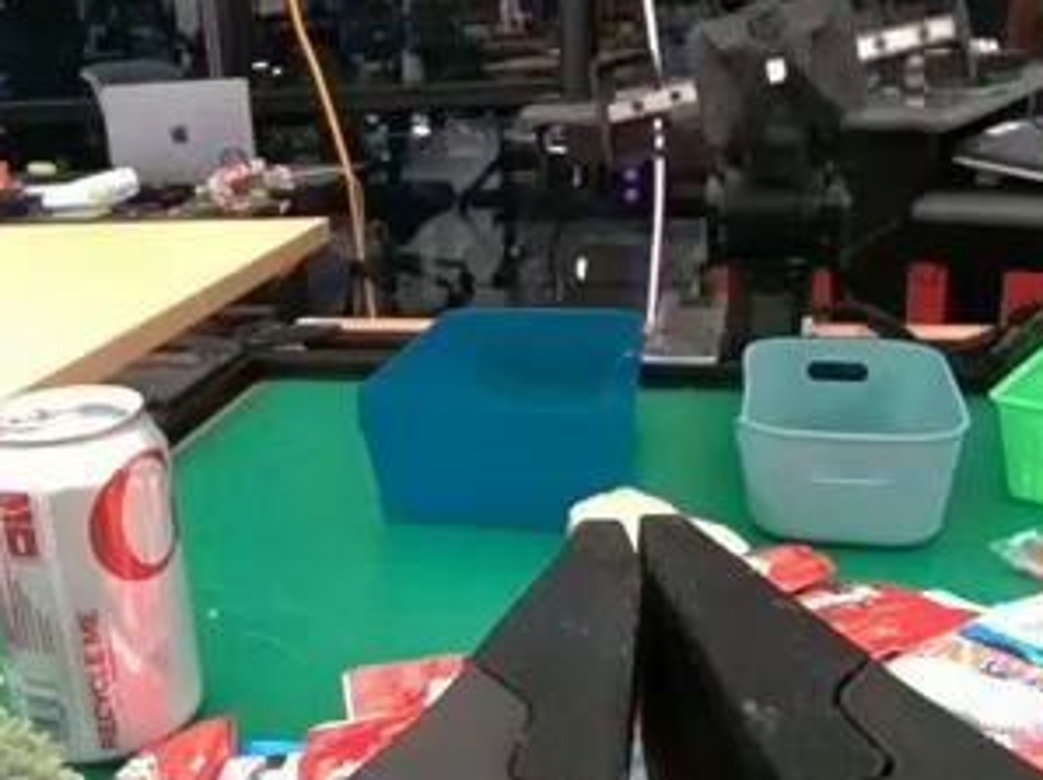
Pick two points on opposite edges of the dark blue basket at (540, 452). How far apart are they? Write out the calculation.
Actual span ≈ 13.6 cm
Edges: (361, 413), (634, 422)
Apparent span = √((634 - 361)² + (422 - 413)²) = 273 px
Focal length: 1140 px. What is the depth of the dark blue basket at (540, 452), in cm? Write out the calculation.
Depth = focal length × actual span / apparent span = 1140 × 13.6 / 273 = 56.8 cm
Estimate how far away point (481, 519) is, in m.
0.577
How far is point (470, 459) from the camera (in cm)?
57.3
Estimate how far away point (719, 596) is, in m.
0.086
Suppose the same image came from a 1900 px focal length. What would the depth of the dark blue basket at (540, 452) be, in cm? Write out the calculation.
Depth = focal length × actual span / apparent span = 1900 × 13.6 / 273 = 94.7 cm
